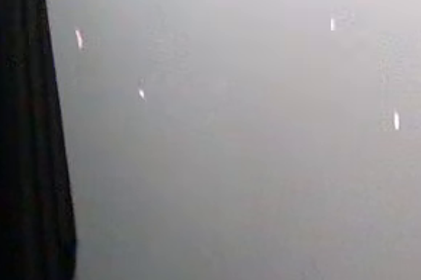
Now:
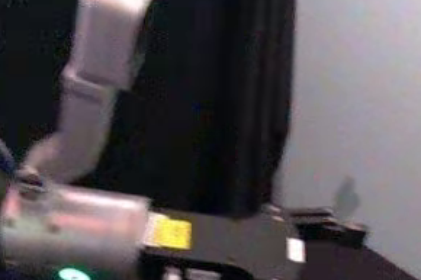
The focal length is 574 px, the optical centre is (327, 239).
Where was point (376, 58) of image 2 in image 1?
[137, 179]
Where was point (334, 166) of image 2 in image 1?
[121, 275]
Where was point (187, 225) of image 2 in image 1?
out of view
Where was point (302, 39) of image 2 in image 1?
[73, 157]
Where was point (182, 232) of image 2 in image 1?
out of view
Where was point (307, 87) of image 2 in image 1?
[84, 202]
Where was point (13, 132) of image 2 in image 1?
out of view
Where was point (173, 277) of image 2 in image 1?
out of view
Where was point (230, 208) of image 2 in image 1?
out of view
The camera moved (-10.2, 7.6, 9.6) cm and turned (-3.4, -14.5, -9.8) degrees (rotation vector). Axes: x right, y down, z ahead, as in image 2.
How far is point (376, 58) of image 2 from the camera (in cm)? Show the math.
Same point in image 1: (137, 179)
Lens distortion: small
With the camera's turn undone = (137, 179) rotated by (3.4, 14.5, 9.8) degrees = (302, 130)
Parallax in x = 302 − 376 = -74 px
Pixels from centre = 302 − 327 = -25 px
Depth = (focal length × move right − pixels from centre × move ahead) ÷ parallax = (574 × (-10.2) − (-25) × 9.6) ÷ (-74) = (-5854.8 − (-240)) ÷ (-74) = -5614.8 ÷ (-74) = 75.9 cm
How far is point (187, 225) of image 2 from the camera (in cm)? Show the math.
Same point in image 1: out of view, so can't triangulate
Depth ≈ 35.5 cm
